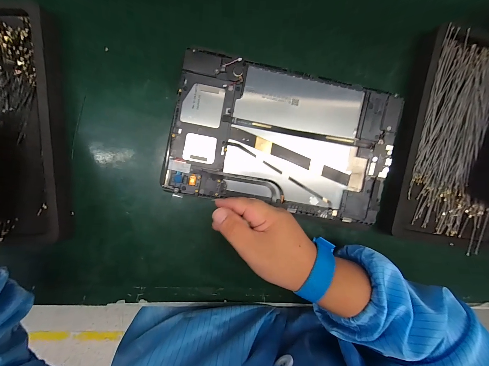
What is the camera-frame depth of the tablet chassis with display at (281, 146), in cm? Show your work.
Opposite edges: (172, 118), (391, 162)
Real span across the view ≈ 24.3 cm
Apparent span = √((391 − 172)² + (162 − 118)²) = 223 px
Focal length ≈ 210 px
Distance = focal length × real span / apparent span = 210 × 24.3 / 223 = 22.9 cm
